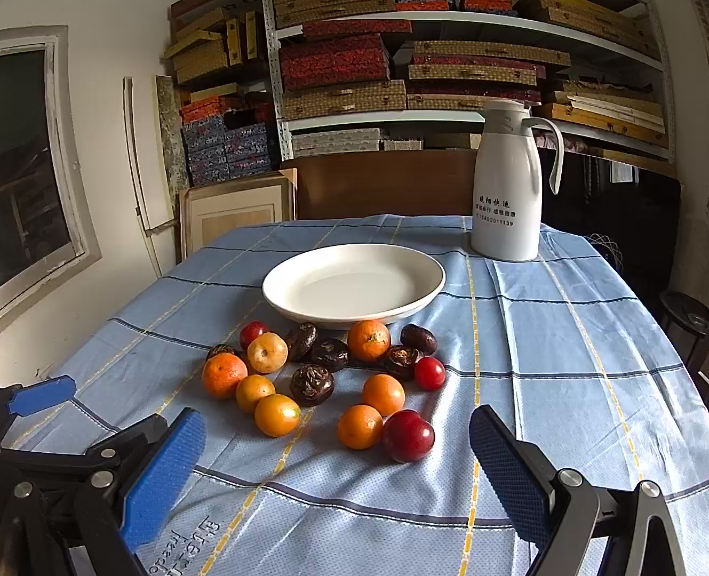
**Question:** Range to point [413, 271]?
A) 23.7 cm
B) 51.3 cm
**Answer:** B

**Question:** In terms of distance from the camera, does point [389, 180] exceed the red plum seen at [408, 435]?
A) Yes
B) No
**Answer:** A

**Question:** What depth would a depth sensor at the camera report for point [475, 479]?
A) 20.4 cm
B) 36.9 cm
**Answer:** A

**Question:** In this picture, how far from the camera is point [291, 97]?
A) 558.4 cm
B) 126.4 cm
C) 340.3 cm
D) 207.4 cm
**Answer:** B

